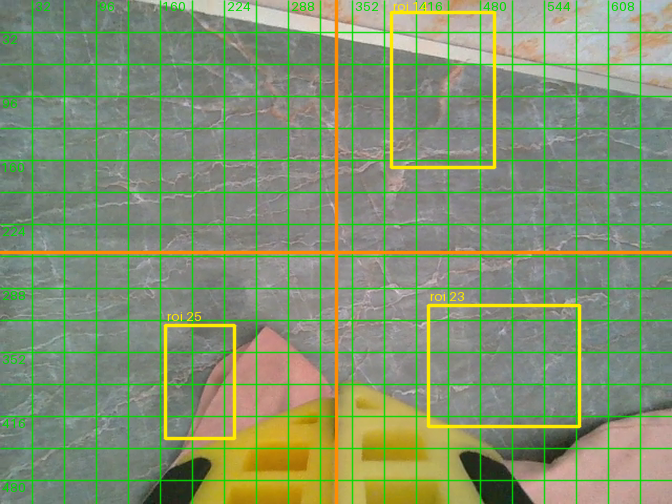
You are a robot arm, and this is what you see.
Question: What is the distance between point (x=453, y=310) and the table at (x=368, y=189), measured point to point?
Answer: 8.6 cm.

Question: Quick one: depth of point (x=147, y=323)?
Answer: 19.7 cm.

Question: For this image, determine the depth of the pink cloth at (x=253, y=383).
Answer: 19.8 cm.

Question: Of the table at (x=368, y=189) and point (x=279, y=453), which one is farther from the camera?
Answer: The table at (x=368, y=189).

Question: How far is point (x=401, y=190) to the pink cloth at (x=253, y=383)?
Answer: 13.3 cm.

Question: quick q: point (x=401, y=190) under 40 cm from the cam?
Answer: Yes.

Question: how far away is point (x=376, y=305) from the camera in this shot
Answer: 22.8 cm.

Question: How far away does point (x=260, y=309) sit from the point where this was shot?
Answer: 21.2 cm.

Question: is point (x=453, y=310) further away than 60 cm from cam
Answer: No.

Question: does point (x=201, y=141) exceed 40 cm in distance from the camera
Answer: No.

